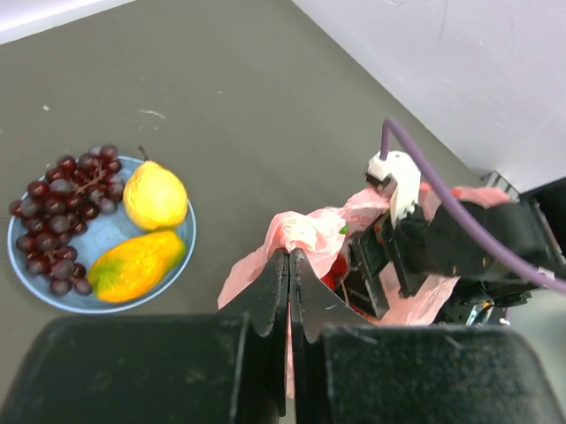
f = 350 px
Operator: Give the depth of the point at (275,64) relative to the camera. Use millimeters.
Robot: 655 mm
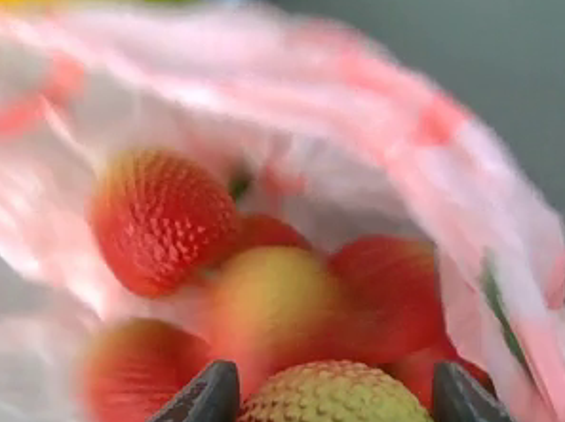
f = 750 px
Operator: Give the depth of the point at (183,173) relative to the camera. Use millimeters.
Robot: 194 mm
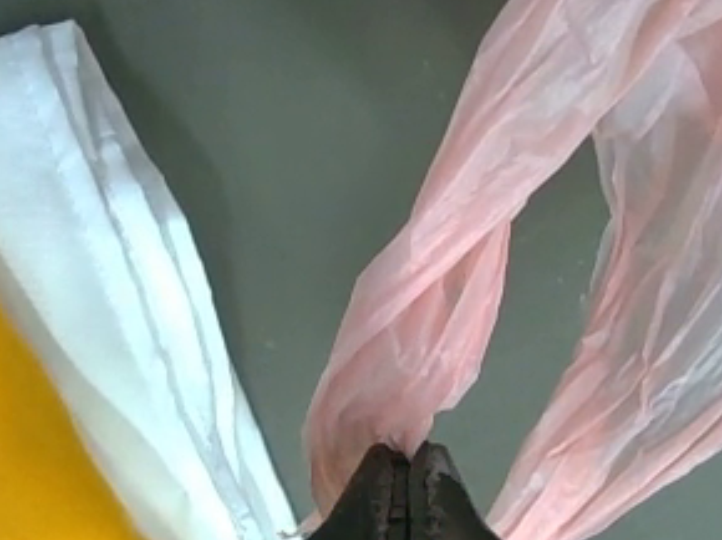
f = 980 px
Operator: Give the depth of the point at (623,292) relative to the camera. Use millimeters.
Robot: 193 mm
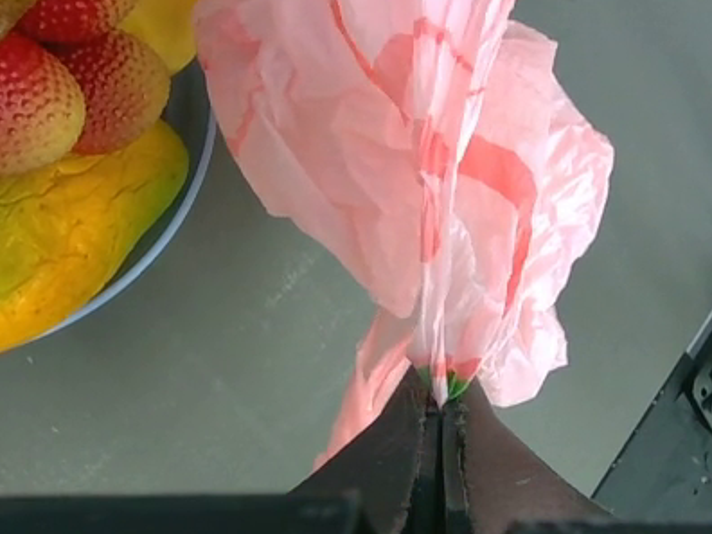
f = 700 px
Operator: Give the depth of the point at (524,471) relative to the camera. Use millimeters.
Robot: 88 mm
